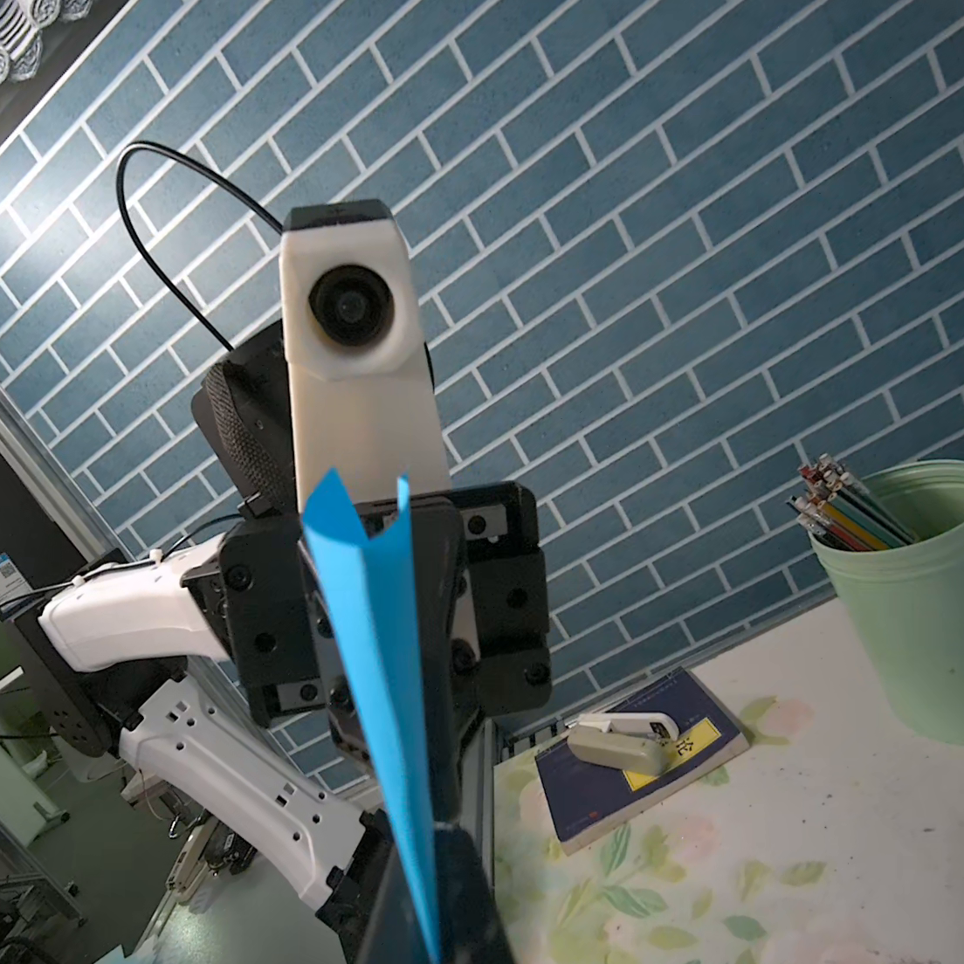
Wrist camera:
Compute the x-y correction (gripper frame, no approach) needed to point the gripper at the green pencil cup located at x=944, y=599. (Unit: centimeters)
32.7 cm to the right and 11.9 cm down

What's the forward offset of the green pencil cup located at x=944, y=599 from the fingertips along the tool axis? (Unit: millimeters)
250 mm

